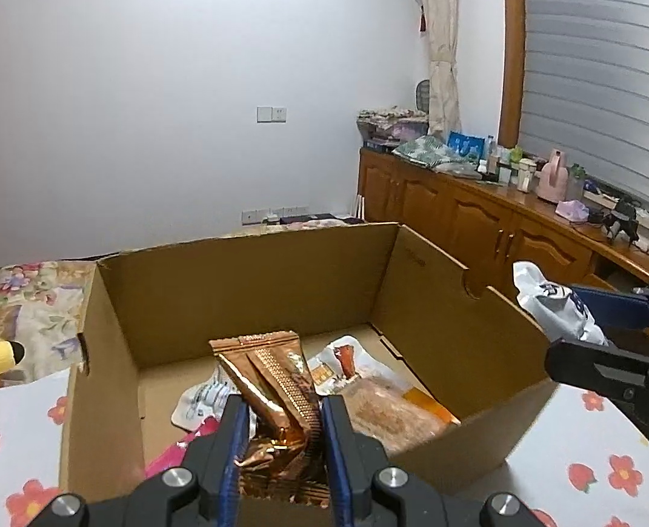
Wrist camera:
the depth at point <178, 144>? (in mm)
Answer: 1741 mm
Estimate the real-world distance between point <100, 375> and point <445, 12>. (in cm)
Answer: 224.2 cm
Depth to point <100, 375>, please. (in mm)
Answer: 201 mm
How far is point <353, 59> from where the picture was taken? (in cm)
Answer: 195.2 cm
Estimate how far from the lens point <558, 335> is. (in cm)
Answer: 12.6 cm
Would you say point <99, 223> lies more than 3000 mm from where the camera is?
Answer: no
